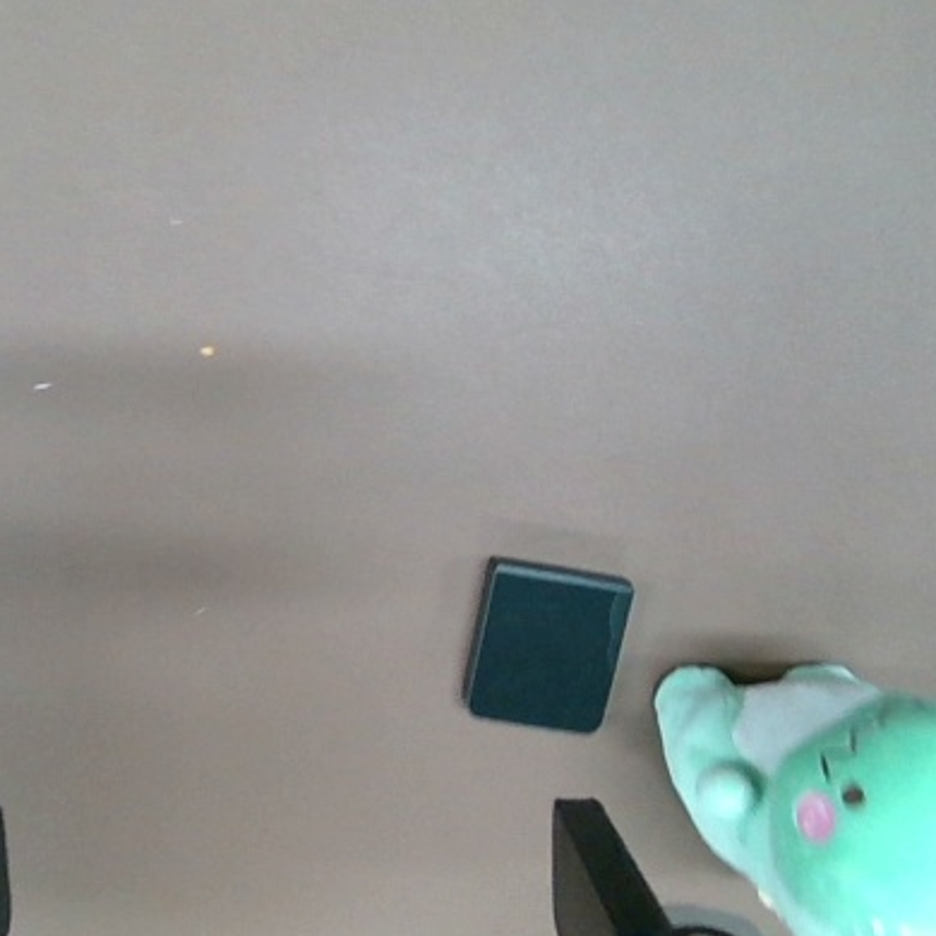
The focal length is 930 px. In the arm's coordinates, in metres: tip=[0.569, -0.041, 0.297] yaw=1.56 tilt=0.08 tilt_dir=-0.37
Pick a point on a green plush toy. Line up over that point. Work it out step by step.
Green plush toy: pixel (889, 819)
Where the gripper would land: (332, 482)
Offset right in the image ~ 0.199 m
Offset up in the image ~ -0.091 m
Image right, in the arm's axes = (cos(yaw), sin(yaw)) = (cos(1.56), sin(1.56)) = (0.011, 1.000)
Image up, in the arm's axes = (-sin(yaw), cos(yaw)) = (-1.000, 0.011)
Move = offset right * image right + offset up * image up = 0.199 * (0.011, 1.000) + (-0.091) * (-1.000, 0.011) = (0.093, 0.198) m
Goal = tip + move = (0.569, -0.041) + (0.093, 0.198) = (0.662, 0.157) m
Distance to move = sqrt(0.093**2 + 0.198**2) = 0.219 m
Lined up already (within 0.02 m)? 0.219 >= 0.02, so no
